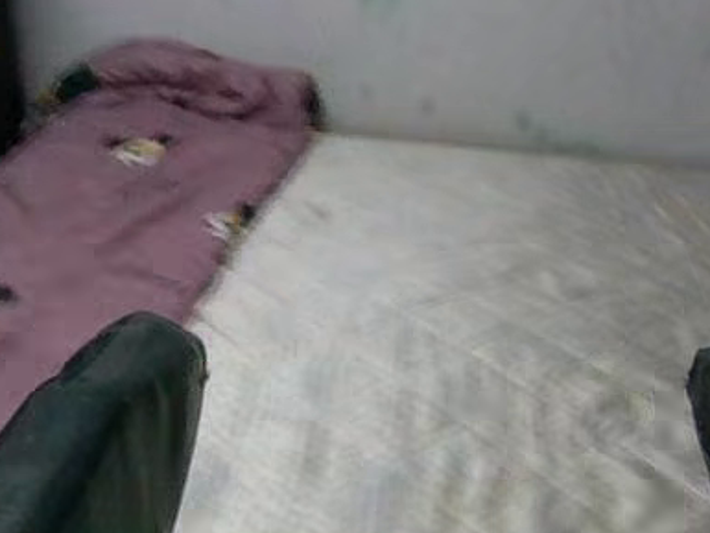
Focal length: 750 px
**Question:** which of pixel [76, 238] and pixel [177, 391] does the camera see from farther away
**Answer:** It's pixel [76, 238].

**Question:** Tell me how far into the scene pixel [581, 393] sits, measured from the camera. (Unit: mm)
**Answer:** 753 mm or so.

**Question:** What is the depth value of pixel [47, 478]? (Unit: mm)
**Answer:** Estimated at 63 mm.

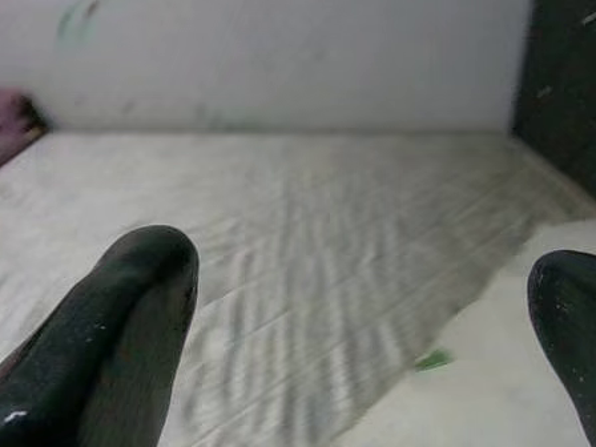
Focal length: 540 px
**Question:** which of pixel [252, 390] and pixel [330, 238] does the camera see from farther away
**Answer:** It's pixel [330, 238].

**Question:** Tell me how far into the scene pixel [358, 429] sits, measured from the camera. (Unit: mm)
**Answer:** 464 mm or so.

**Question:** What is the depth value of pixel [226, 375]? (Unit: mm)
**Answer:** Estimated at 648 mm.

